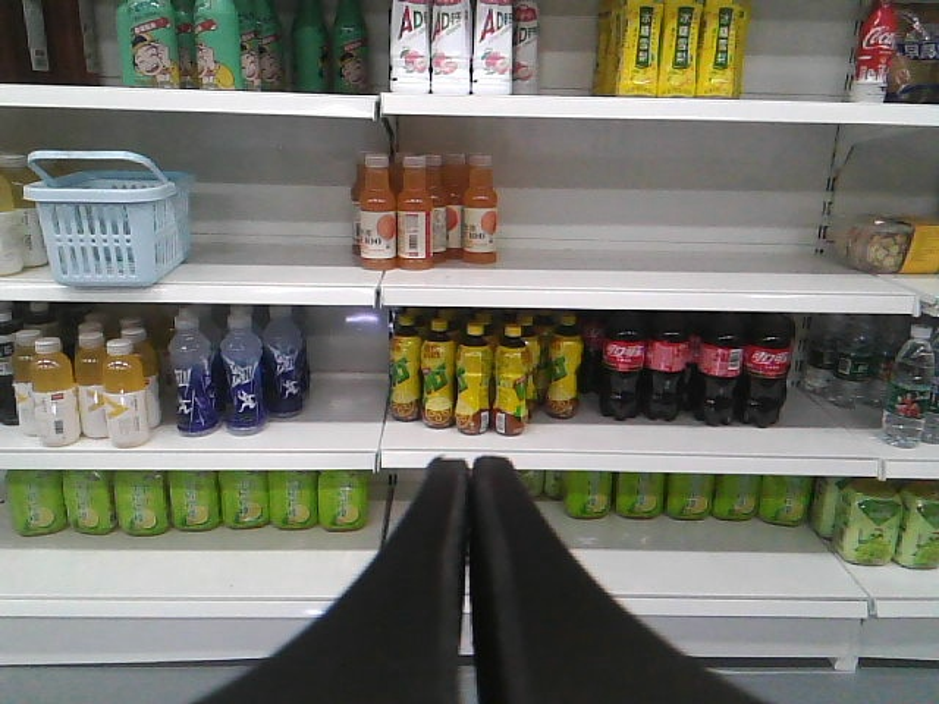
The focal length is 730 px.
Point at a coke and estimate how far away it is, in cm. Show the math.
Pixel: (624, 336)
Edge pixels: (602, 363), (643, 367)
Span in pixels = sqrt((643 - 602)**2 + (367 - 363)**2) = 41 px
True span ~ 7.7 cm
Depth = focal length * true span / span in pixels = 730 * 7.7 / 41 = 137.1 cm
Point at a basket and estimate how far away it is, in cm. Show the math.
Pixel: (115, 226)
Edge pixels: (38, 217), (187, 220)
Span in pixels = sqrt((187 - 38)**2 + (220 - 217)**2) = 149 px
True span ~ 23.3 cm
Depth = focal length * true span / span in pixels = 730 * 23.3 / 149 = 114.2 cm
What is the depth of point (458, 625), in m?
0.074
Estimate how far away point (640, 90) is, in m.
1.169
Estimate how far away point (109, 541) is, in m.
1.410
